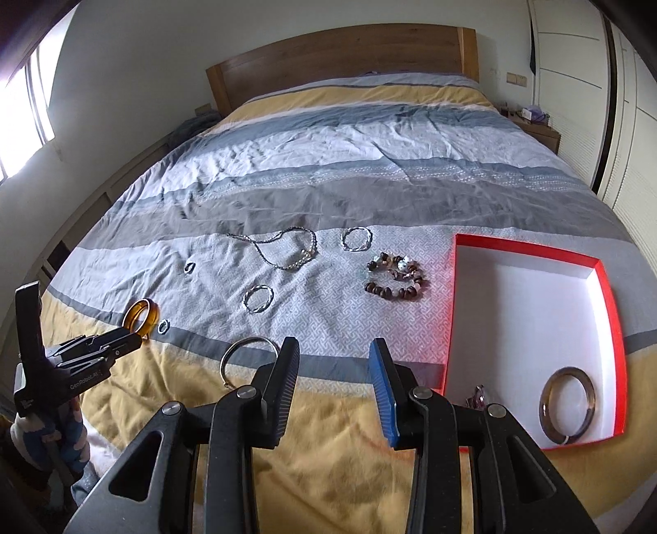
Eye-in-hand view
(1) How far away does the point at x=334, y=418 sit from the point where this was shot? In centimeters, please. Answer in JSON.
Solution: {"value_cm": 18.8}
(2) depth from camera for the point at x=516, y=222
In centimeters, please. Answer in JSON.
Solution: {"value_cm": 28.7}
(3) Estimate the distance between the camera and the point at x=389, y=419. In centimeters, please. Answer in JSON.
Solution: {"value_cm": 7.2}
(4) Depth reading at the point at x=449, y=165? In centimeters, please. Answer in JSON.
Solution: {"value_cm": 43.5}
